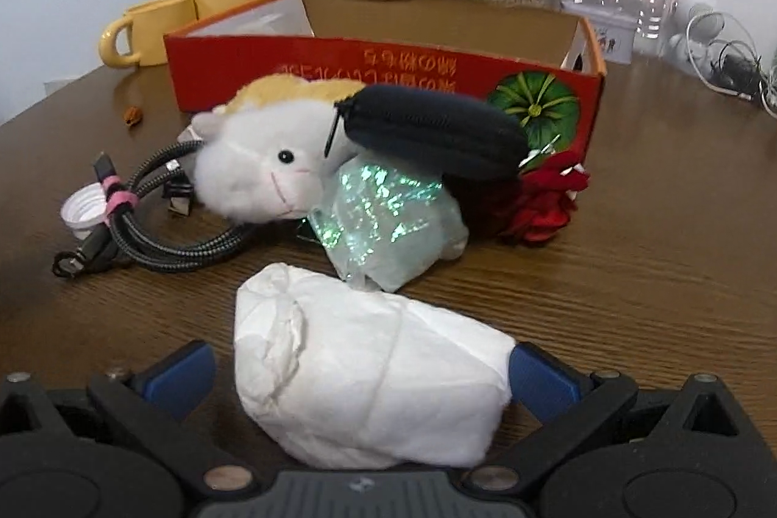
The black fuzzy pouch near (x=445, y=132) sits 15.1cm from the camera.
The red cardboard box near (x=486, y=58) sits 24.1cm from the camera.
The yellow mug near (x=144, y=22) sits 46.4cm from the camera.
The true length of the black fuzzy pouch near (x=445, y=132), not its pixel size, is 7.2cm.
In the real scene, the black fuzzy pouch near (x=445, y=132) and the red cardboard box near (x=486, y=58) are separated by 12.0cm, point to point.
